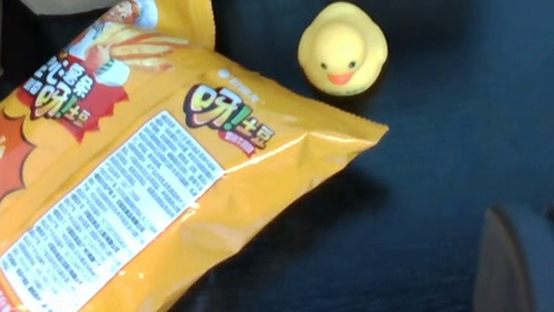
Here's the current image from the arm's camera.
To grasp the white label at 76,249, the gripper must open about 42 mm.
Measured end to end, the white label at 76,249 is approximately 100 mm.
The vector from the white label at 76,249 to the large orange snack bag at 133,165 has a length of 43 mm.
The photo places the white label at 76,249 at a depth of 344 mm.
